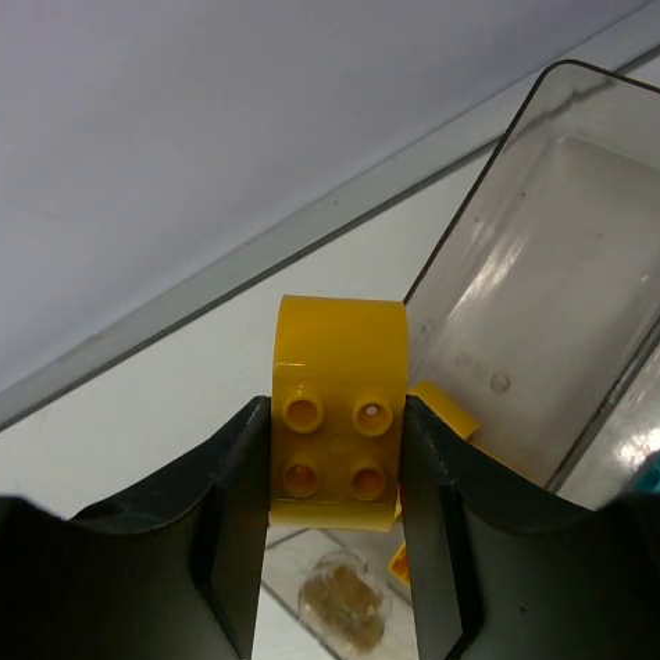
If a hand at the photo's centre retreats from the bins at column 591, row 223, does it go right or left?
left
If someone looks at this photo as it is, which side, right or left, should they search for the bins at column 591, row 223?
right
